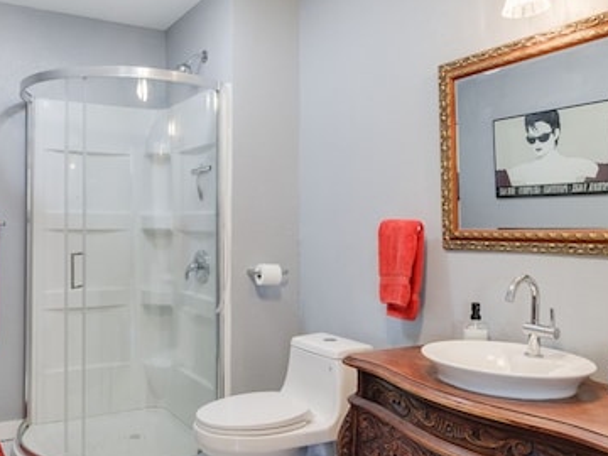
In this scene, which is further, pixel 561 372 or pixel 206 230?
pixel 206 230

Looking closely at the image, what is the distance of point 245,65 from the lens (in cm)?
289

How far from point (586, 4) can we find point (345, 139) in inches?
44.9

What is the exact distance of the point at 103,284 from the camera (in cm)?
276

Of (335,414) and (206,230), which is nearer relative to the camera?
(335,414)

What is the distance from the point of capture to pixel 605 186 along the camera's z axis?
1799 mm

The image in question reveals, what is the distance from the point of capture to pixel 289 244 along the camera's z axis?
3.05m

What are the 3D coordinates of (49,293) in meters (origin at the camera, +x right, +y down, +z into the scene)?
(-1.37, 0.35, 2.83)

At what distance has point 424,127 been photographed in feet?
7.78

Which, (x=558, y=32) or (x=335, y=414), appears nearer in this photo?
(x=558, y=32)

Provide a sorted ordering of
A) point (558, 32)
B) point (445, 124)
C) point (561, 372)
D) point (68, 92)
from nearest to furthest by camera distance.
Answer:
point (561, 372), point (558, 32), point (445, 124), point (68, 92)

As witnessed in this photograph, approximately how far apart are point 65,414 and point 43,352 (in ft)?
1.23

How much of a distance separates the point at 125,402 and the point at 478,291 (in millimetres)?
1792

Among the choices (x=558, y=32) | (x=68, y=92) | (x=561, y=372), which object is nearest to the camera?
(x=561, y=372)

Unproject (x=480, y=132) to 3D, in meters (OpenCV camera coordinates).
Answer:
(0.63, -0.35, 2.15)

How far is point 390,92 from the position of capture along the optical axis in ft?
8.24

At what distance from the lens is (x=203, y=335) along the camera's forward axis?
2873 mm

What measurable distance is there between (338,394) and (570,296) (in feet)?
3.08

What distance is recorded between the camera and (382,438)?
6.19 ft

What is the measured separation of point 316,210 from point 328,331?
625 millimetres

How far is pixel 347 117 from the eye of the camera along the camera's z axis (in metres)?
2.74

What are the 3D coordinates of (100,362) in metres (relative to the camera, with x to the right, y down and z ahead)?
(-1.05, 0.70, 2.75)

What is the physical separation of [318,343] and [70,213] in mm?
1435
